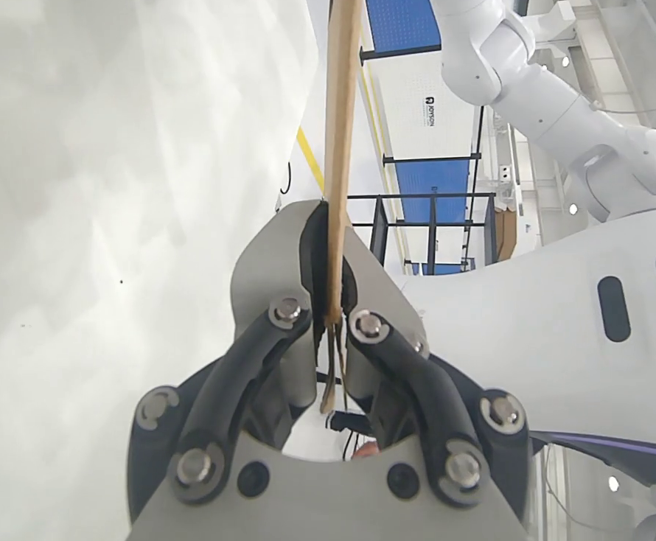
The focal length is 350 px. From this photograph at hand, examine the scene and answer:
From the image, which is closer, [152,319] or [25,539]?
[25,539]

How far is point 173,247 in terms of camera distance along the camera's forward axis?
306mm

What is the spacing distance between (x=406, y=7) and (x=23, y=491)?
11.273 feet

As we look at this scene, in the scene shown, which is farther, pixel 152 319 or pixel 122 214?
pixel 152 319

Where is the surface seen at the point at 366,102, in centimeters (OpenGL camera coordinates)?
(38.1, 164.9, -330.7)

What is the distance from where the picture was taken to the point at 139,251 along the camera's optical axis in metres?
0.271

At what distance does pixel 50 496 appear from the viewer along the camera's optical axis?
0.213 meters

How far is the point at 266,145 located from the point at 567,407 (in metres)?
0.463

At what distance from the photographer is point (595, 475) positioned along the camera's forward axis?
4117 mm

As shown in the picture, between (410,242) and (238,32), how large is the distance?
4494mm

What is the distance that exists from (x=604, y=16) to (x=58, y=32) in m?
6.341

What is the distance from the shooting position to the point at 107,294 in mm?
246

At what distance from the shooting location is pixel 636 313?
1.094 ft

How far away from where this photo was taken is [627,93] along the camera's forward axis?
3.958 meters

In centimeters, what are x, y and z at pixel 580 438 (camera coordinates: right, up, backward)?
(27.1, -18.2, -38.2)

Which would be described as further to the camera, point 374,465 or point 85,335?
point 85,335

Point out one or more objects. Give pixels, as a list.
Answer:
- carton (339, 95)

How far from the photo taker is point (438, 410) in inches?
2.84
